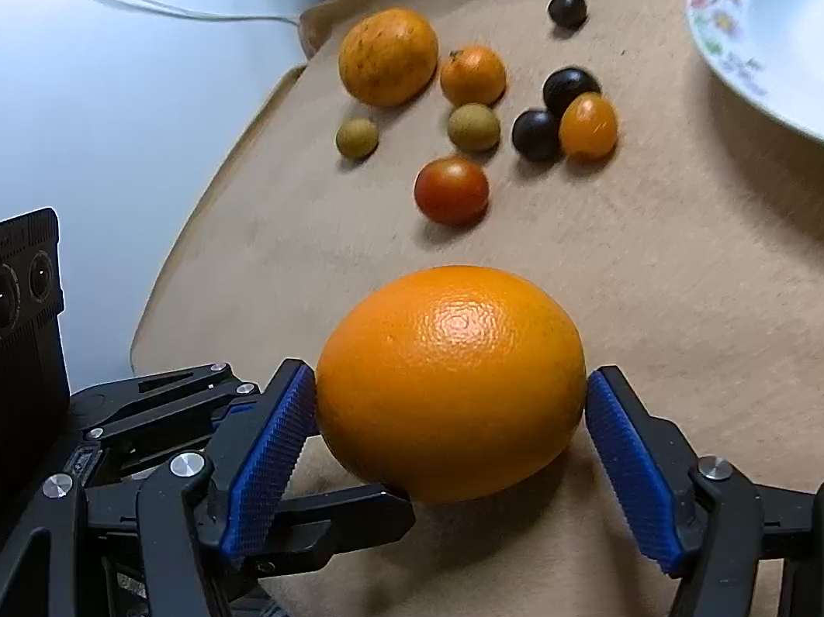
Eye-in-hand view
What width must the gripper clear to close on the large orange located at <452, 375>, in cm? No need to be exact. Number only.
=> 7
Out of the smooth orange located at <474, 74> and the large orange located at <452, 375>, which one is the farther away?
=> smooth orange
